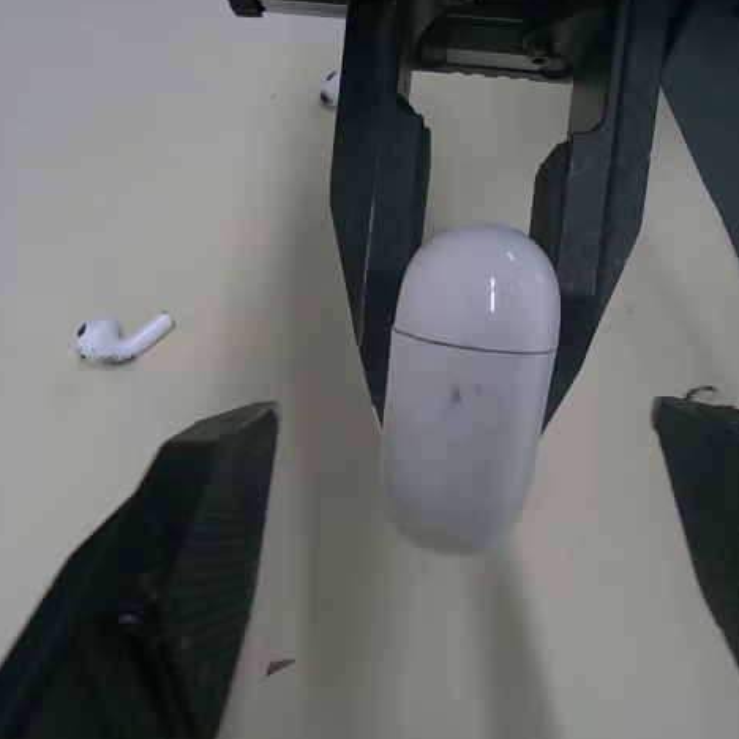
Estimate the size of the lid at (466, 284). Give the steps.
Actual span ≈ 2.2 cm
Edge pixels: (404, 278), (558, 294)
Span in the image = √((558 - 404)² + (294 - 278)²) = 155 px
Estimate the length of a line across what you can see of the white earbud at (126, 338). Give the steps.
Actual span ≈ 2.9 cm
Edge pixels: (76, 344), (164, 335)
Span in the image = √((164 - 76)² + (344 - 335)²) = 88 px
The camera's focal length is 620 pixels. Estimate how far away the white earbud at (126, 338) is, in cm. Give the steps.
Depth = focal length · actual span / span in the image = 620 · 2.9 / 88 = 20.4 cm
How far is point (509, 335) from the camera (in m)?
0.080
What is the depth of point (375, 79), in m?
0.101
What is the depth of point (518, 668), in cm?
15.6
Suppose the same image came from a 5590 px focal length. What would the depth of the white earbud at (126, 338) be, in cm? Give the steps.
Depth = focal length · actual span / span in the image = 5590 · 2.9 / 88 = 184.2 cm
